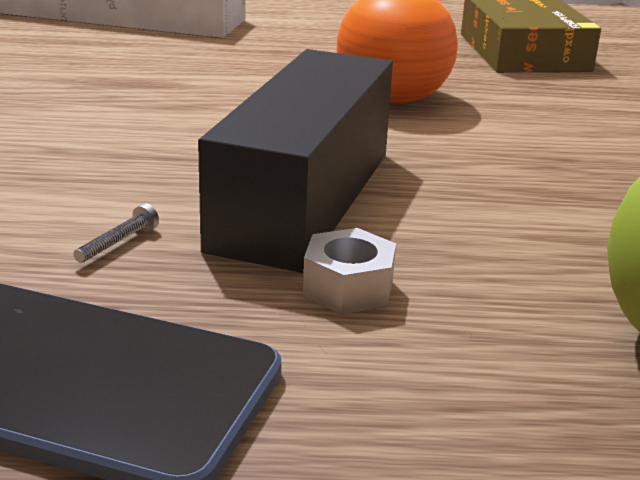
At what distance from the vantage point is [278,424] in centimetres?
29.1

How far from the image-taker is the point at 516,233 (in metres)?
0.408

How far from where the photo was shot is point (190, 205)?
42.0 cm

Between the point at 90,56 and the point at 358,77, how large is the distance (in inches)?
9.41

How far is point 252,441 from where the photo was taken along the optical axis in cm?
28.3

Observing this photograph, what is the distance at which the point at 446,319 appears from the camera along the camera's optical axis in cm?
34.6

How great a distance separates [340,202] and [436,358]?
104mm

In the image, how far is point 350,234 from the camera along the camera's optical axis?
14.38 inches

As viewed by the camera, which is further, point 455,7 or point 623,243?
point 455,7

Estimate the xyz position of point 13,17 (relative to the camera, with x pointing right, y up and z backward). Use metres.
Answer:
(-0.216, 0.157, -0.671)

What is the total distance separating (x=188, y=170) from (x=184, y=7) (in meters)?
0.226

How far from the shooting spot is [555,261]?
388 millimetres

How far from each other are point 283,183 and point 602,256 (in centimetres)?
13.8

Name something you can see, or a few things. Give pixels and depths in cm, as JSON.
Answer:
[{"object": "box", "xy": [531, 35], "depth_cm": 59.3}, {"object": "bolt", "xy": [138, 222], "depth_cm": 38.9}]

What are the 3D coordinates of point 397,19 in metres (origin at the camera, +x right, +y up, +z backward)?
(0.041, 0.117, -0.505)

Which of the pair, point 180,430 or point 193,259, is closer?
point 180,430

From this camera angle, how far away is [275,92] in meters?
0.408

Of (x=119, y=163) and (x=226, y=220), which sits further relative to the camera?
(x=119, y=163)
